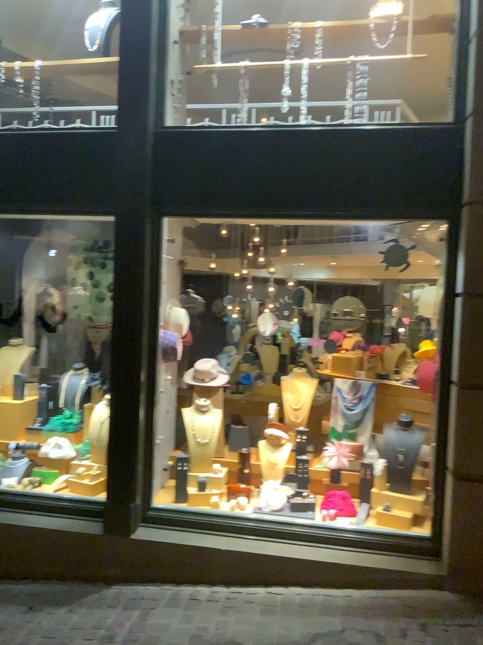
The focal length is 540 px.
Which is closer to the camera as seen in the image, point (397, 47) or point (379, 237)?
point (379, 237)

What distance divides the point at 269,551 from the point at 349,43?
319cm

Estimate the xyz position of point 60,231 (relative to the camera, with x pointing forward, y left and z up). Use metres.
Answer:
(4.74, 1.59, 0.74)

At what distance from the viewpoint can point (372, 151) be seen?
2.99 m

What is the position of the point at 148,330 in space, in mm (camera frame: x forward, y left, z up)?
(3258, 560, -89)

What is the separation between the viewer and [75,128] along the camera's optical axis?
3299mm

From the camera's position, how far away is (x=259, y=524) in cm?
316

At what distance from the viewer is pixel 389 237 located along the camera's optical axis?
10.1ft

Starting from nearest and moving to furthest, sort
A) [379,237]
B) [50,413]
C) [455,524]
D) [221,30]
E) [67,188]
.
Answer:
1. [455,524]
2. [379,237]
3. [67,188]
4. [221,30]
5. [50,413]

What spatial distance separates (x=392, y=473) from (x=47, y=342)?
3011 millimetres

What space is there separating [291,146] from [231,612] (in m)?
2.52

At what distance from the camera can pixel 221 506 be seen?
3.37 m

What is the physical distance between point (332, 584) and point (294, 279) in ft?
5.58

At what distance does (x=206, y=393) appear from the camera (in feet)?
13.1

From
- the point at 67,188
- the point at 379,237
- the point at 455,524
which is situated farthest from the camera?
the point at 67,188

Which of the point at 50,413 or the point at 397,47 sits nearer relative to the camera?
the point at 397,47

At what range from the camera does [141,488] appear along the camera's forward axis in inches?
129

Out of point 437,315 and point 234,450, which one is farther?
point 234,450

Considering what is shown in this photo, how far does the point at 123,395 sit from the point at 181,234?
178 cm

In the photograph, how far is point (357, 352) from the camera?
312 cm

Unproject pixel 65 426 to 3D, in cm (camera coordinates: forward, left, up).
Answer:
(410, 134, -84)

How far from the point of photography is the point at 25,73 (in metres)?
3.70

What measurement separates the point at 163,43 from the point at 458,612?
11.3 ft
